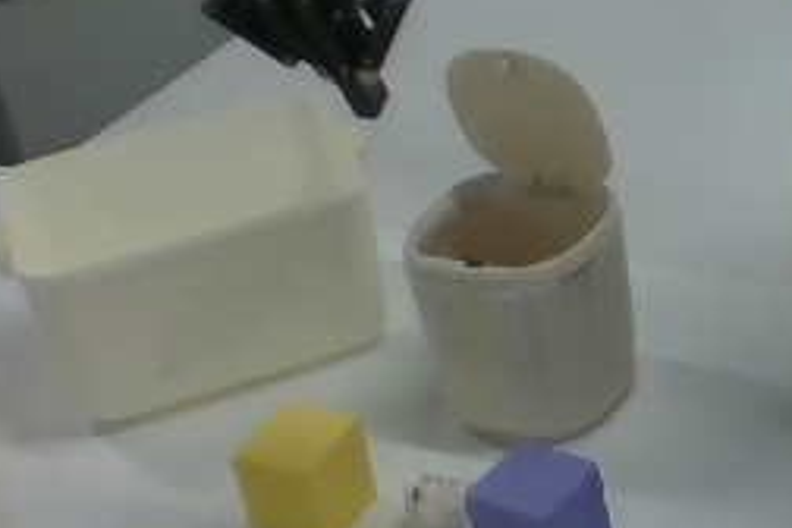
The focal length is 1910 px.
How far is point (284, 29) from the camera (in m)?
1.016
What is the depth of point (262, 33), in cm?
103.4
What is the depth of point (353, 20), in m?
1.025
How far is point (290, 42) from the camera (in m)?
1.024
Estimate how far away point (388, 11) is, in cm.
98.2
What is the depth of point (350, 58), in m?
1.028
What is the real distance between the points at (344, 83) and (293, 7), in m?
0.058
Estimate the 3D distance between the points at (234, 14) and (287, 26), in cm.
3.5
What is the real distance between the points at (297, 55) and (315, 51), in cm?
1.5
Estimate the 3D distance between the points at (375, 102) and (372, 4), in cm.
8.3
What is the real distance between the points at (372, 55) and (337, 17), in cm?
2.8
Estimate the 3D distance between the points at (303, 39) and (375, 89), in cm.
5.3
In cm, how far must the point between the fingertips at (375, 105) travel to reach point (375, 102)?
1.5
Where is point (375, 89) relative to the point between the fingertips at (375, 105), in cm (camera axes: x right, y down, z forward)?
0.3, -0.5, -2.4
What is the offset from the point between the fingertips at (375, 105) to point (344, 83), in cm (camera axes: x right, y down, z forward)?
-1.4, -0.8, -2.7
